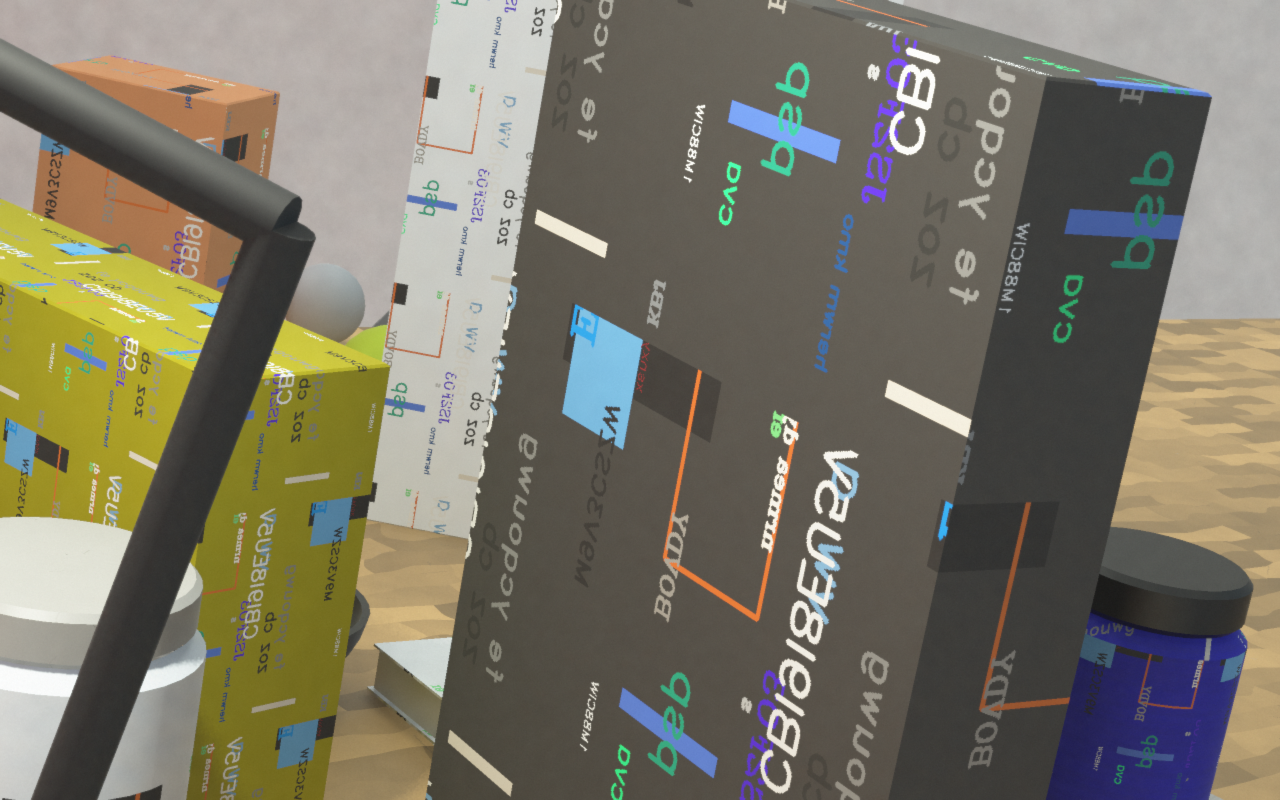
<question>Find the real distance, not the image one, between the surface at <331, 719> and the jar at pixel <1154, 673>. A rough figure will do. Answer in a sentence.</question>
<answer>It comes to 25 cm.</answer>
<question>What's the z-distance of the ball at pixel <327, 302> from the camera? A rough figure will do. Tell me briefly.</question>
<answer>Roughly 136 cm from the viewpoint.</answer>
<question>I'd like to know the distance between the ball at pixel <327, 302> and the surface at <1217, 353>. A rough figure will do. Answer in a sentence.</question>
<answer>They're about 76 cm apart.</answer>
